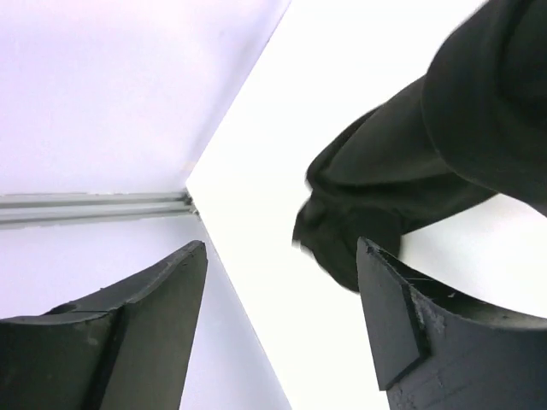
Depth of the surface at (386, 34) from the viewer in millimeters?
About 293 millimetres
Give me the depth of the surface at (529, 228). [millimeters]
About 228 millimetres
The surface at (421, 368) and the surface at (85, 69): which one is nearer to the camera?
The surface at (421, 368)
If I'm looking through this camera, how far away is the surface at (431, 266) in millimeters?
About 277 millimetres
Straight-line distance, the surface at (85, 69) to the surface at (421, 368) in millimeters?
About 395 millimetres
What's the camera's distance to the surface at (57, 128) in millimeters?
About 378 millimetres
